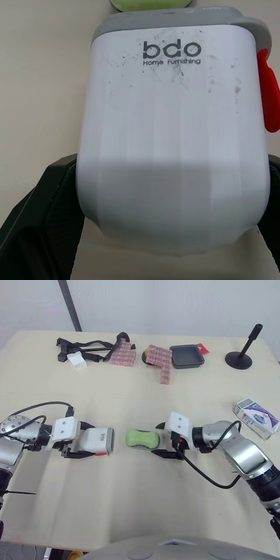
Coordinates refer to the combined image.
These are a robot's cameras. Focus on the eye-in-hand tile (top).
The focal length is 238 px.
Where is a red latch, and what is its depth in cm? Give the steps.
Pixel: (271, 96)
Opposite edges: (266, 49), (276, 131)
Size in pixels = √((276 - 266)² + (131 - 49)²) = 83 px
Physical size ≈ 3.2 cm
Distance = focal length · physical size / size in pixels = 238 · 3.2 / 83 = 9.2 cm
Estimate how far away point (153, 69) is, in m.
0.079
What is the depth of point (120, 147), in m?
0.070
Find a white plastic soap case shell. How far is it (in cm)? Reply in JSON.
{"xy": [175, 133], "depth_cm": 7.0}
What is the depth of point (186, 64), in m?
0.078
